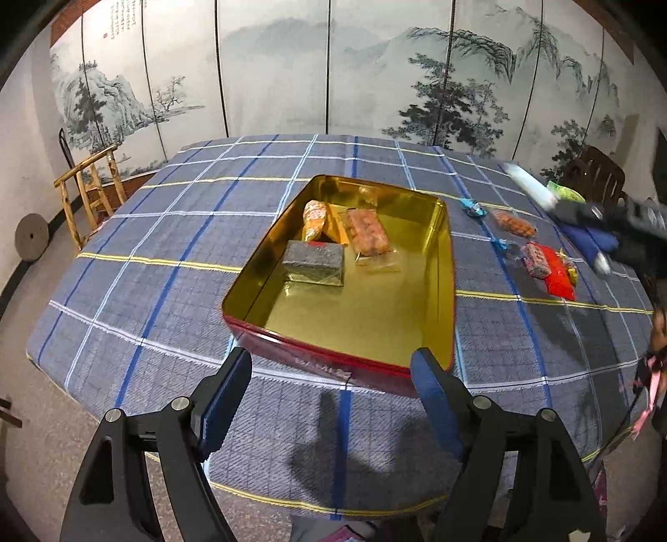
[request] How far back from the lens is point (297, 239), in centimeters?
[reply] Looks like 29cm.
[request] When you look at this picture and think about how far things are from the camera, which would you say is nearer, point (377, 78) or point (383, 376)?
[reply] It's point (383, 376).
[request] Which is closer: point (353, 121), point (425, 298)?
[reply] It's point (425, 298).
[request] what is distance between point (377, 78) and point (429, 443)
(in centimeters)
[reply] About 117cm.
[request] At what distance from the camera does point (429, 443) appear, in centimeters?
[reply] Around 16cm.
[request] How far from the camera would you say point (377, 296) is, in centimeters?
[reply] 25cm, roughly.
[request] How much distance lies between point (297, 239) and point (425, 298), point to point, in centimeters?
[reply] Around 16cm, point to point.
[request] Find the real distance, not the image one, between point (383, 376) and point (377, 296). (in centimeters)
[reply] About 10cm, straight-line.
